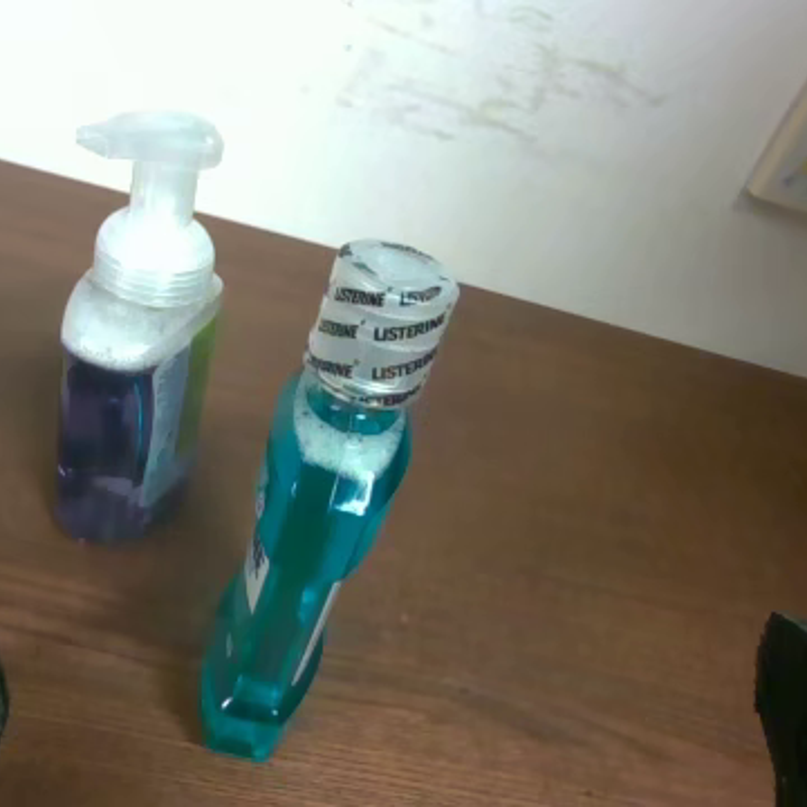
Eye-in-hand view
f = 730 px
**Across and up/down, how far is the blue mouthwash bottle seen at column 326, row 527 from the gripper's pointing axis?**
It's 0.007 metres to the left and 0.037 metres down in the gripper's frame.

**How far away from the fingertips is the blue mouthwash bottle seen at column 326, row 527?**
0.094 metres, roughly.

